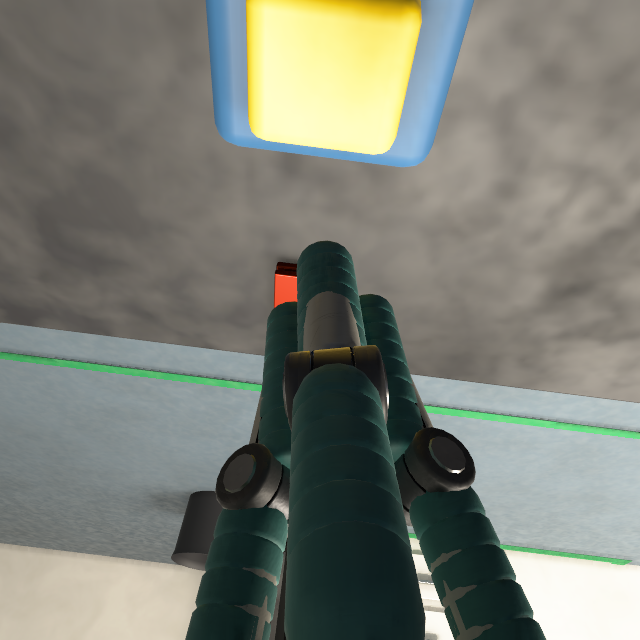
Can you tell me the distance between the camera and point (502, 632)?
0.083 m

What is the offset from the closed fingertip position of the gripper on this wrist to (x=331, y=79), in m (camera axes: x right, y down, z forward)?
(0.001, -0.087, 0.060)

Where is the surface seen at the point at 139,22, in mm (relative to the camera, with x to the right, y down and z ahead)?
(-88, -145, 262)

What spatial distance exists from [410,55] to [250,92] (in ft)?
0.197

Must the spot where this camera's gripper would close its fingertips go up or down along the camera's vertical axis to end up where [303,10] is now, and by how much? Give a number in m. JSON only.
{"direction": "up", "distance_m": 0.103}

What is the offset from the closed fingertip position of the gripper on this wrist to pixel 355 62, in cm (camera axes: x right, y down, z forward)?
(1.0, -9.1, 5.5)

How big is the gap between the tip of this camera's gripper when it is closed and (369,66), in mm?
106

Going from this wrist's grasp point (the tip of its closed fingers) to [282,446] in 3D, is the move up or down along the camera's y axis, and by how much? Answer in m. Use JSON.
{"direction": "down", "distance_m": 0.023}

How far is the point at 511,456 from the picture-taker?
2368mm

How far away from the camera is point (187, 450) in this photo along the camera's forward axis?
263.9cm

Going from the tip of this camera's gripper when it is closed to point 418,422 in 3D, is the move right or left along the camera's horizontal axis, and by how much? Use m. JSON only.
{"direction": "right", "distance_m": 0.018}

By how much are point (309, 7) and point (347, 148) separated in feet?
0.177

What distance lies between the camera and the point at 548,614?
10.300 feet

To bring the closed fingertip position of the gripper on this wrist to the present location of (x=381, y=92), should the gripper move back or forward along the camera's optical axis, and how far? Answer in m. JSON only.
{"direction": "forward", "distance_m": 0.062}

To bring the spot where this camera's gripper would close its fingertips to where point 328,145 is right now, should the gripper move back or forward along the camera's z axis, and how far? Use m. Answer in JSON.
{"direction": "forward", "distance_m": 0.082}

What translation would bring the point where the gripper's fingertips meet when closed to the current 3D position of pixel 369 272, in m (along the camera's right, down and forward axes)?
(0.032, -0.035, 0.249)

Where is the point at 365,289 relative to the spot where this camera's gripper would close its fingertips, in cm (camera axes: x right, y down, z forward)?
(3.1, -2.4, 26.4)

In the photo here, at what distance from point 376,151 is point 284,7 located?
63 mm

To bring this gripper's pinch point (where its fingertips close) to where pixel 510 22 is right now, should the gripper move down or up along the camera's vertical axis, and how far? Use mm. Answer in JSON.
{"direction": "up", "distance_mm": 137}

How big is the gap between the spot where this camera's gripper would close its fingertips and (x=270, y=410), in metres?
0.029
